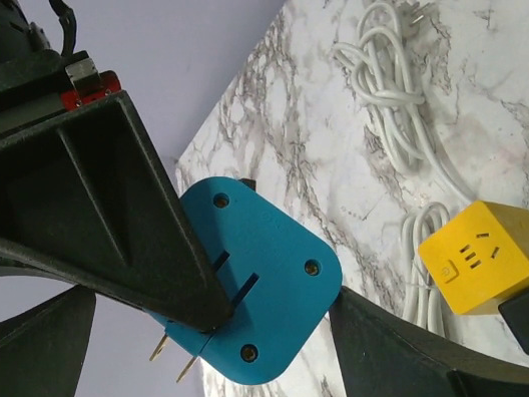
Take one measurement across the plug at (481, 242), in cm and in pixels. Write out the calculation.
Actual size ≈ 6.2 cm
Endpoints: (462, 210), (513, 294)
Apparent size = √((513 − 462)² + (294 − 210)²) = 98 px
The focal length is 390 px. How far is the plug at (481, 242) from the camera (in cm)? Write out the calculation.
Depth = focal length × actual size ÷ apparent size = 390 × 6.2 ÷ 98 = 24.7 cm
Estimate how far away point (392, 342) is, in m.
0.092
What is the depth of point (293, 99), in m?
0.584
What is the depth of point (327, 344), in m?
0.487
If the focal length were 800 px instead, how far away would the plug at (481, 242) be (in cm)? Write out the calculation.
Depth = focal length × actual size ÷ apparent size = 800 × 6.2 ÷ 98 = 50.6 cm
